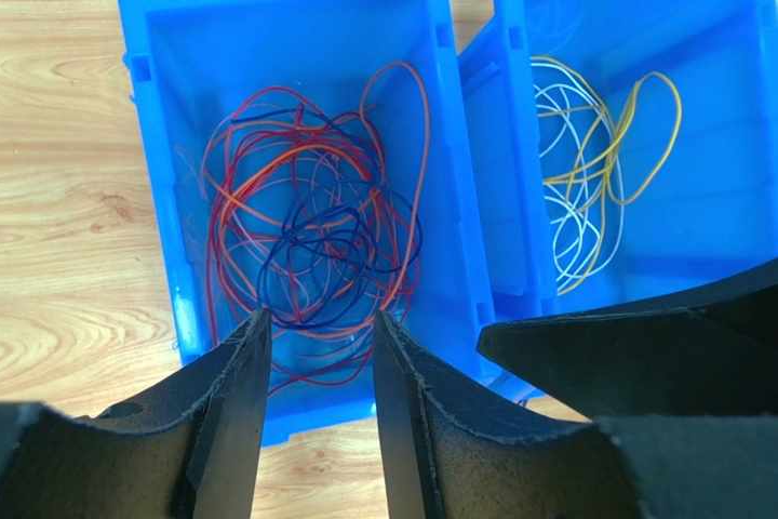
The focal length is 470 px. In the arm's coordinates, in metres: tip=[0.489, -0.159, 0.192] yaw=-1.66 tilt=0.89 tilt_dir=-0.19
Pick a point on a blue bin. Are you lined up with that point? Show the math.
Blue bin: pixel (699, 235)
Going straight down, the gripper lands at: (291, 292)
Offset right in the picture ≈ 0.252 m
Offset up in the picture ≈ 0.042 m
Picture right, in the arm's axes = (cos(yaw), sin(yaw)) = (cos(-1.66), sin(-1.66)) = (-0.089, -0.996)
Picture up, in the arm's axes = (-sin(yaw), cos(yaw)) = (0.996, -0.089)
Move = offset right * picture right + offset up * picture up = 0.252 * (-0.089, -0.996) + 0.042 * (0.996, -0.089) = (0.019, -0.255) m
Goal = tip + move = (0.489, -0.159) + (0.019, -0.255) = (0.508, -0.414) m
Distance to move = sqrt(0.019^2 + (-0.255)^2) = 0.256 m
Lined up (within 0.02 m)? 0.256 >= 0.02, so no
